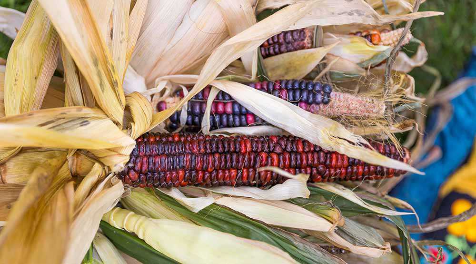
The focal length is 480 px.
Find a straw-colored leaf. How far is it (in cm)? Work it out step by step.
Location: (277, 213)
Edge pixels: (217, 199), (332, 226)
Size in pixels = √((332 - 217)² + (226 - 199)²) = 118 px
Physical size ≈ 7.8 cm
Depth = focal length · physical size / size in pixels = 480 · 7.8 / 118 = 31.7 cm
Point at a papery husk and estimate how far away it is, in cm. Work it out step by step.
Location: (295, 121)
Edge pixels: (163, 77), (419, 173)
Size in pixels = √((419 - 163)² + (173 - 77)²) = 273 px
Physical size ≈ 18.5 cm
Depth = focal length · physical size / size in pixels = 480 · 18.5 / 273 = 32.5 cm
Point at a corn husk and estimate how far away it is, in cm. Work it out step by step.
Location: (295, 62)
Edge pixels: (266, 72), (338, 43)
Size in pixels = √((338 - 266)² + (72 - 43)²) = 78 px
Physical size ≈ 6.0 cm
Depth = focal length · physical size / size in pixels = 480 · 6.0 / 78 = 36.9 cm
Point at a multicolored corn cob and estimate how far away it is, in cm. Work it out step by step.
Location: (242, 161)
Edge pixels: (130, 161), (406, 161)
Size in pixels = 406 - 130 = 276 px
Physical size ≈ 18.4 cm
Depth = focal length · physical size / size in pixels = 480 · 18.4 / 276 = 32.0 cm
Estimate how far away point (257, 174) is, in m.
0.329
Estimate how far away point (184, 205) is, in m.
0.325
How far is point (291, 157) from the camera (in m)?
0.334
